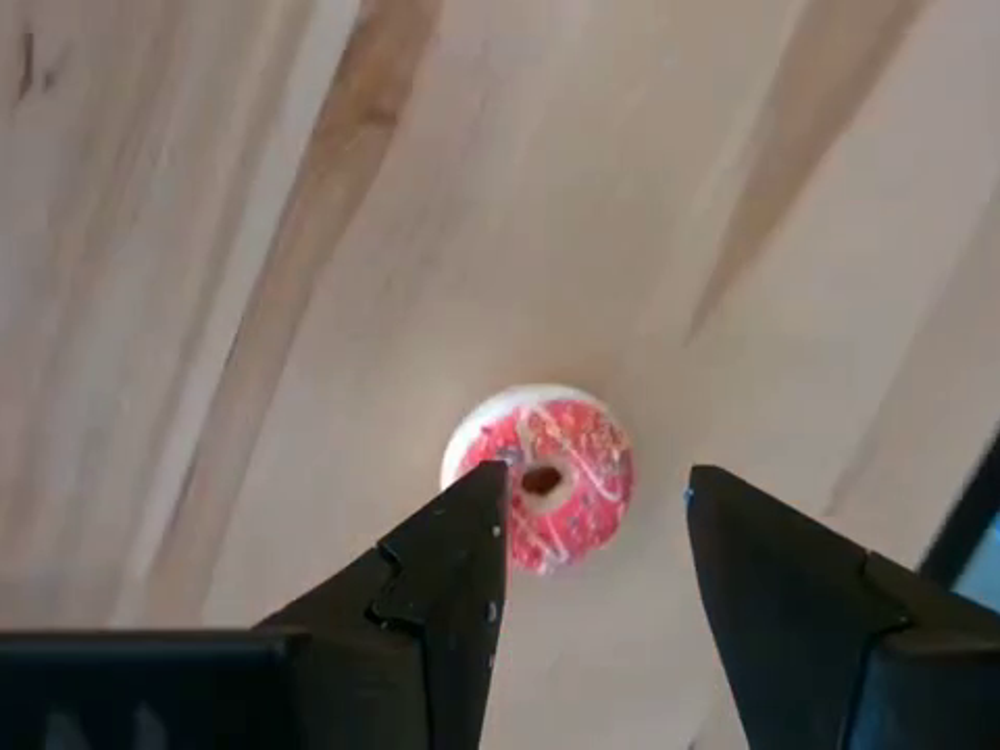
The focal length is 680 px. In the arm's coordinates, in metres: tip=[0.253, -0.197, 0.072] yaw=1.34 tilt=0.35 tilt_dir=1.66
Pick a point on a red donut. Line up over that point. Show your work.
Red donut: pixel (542, 478)
Where the gripper would land: (503, 394)
Error right in the picture ≈ 0.008 m
Error up in the picture ≈ -0.022 m
Picture right, in the arm's axes = (cos(yaw), sin(yaw)) = (cos(1.34), sin(1.34)) = (0.229, 0.973)
Picture up, in the arm's axes = (-sin(yaw), cos(yaw)) = (-0.973, 0.229)
Move = error right × picture right + error up × picture up = 0.008 × (0.229, 0.973) + (-0.022) × (-0.973, 0.229) = (0.023, 0.003) m
Target = tip + move = (0.253, -0.197) + (0.023, 0.003) = (0.276, -0.194) m
Length of the move = √(0.023² + 0.003²) = 0.023 m
Lined up before moving (within 0.02 m)? 0.023 ≥ 0.02, so no
